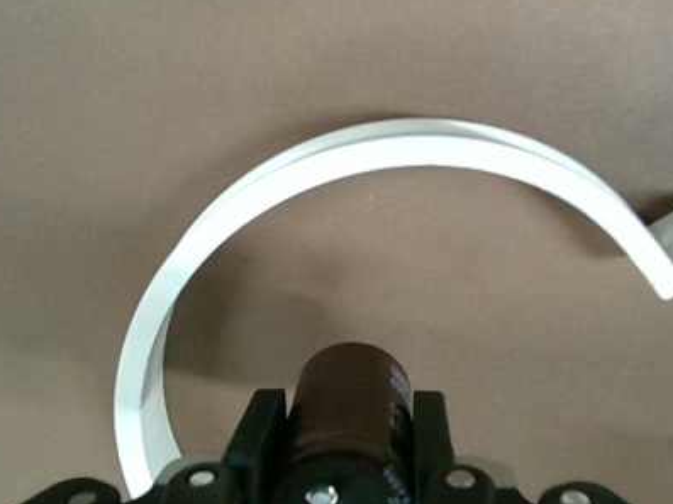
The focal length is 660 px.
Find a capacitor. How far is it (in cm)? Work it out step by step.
Location: (343, 491)
Endpoints: (285, 458), (411, 458)
Span in pixels = 411 − 285 = 126 px
Physical span ≈ 2.5 cm
Depth = focal length × physical span / span in pixels = 660 × 2.5 / 126 = 13.1 cm
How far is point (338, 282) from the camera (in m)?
0.187
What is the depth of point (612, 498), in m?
0.112
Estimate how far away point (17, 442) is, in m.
0.196
